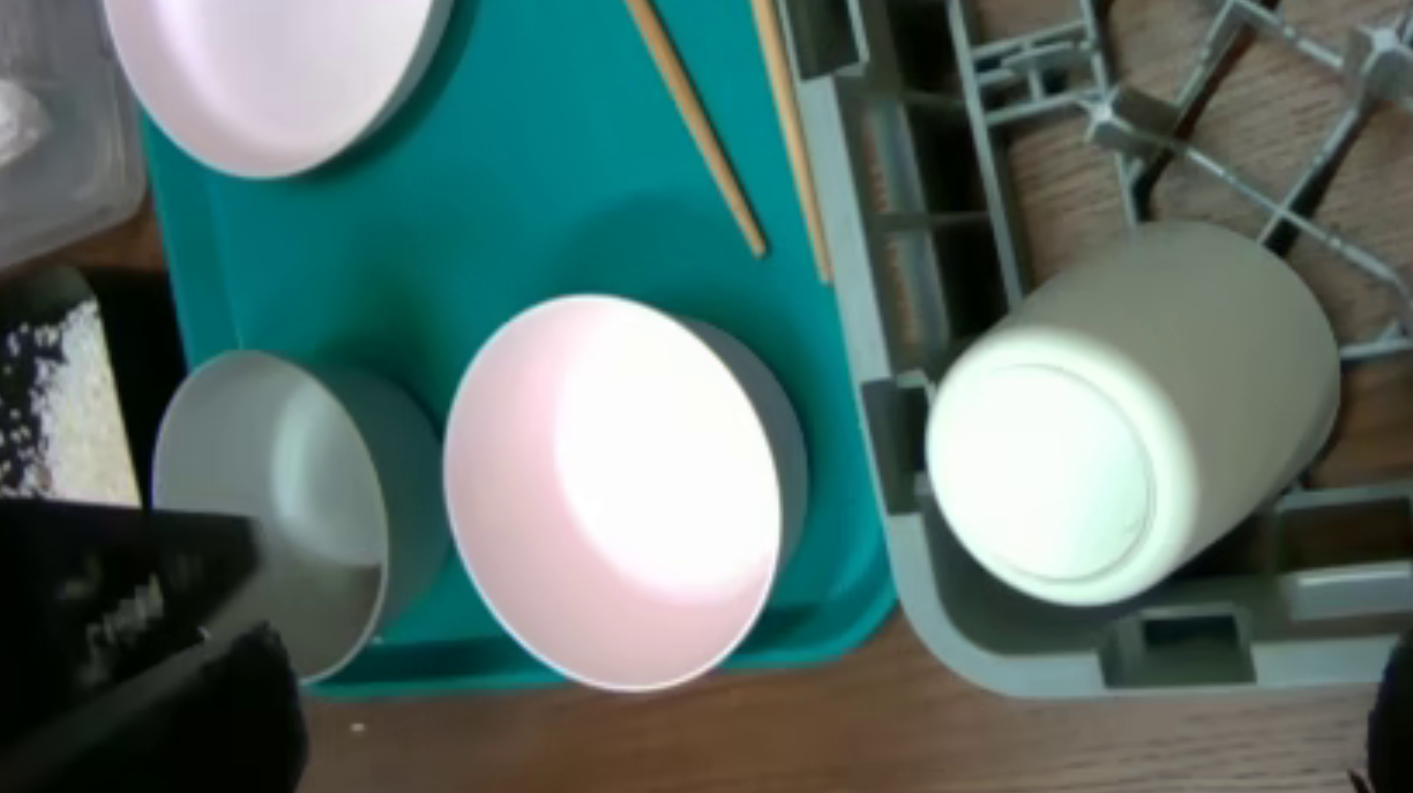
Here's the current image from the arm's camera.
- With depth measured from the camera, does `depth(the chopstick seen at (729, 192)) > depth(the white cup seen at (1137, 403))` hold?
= yes
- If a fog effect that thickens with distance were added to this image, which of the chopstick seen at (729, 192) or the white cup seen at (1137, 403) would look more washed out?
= the chopstick
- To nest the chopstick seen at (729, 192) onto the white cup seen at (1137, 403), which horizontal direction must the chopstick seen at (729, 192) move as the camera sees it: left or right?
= right
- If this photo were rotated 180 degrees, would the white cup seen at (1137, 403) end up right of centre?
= no
